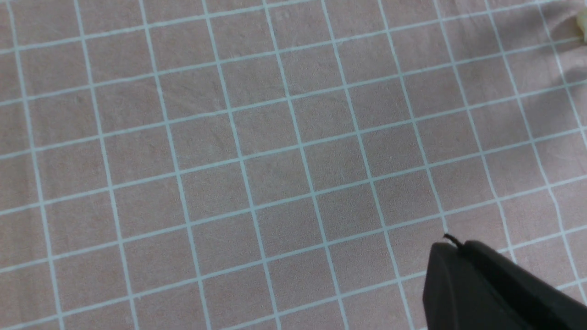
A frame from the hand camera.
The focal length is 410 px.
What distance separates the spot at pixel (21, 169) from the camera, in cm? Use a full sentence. The spot at pixel (21, 169) appears at a camera distance of 29.4 centimetres.
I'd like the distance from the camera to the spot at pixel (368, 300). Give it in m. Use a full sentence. The spot at pixel (368, 300) lies at roughly 0.308 metres from the camera.
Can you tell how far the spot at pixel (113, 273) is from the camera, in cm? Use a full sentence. From where the picture was taken, the spot at pixel (113, 273) is about 28.8 centimetres away.
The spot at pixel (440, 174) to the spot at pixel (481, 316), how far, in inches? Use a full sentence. The distance of the spot at pixel (440, 174) from the spot at pixel (481, 316) is about 10.7 inches.
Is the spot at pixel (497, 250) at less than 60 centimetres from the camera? Yes
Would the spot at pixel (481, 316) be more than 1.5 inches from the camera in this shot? Yes
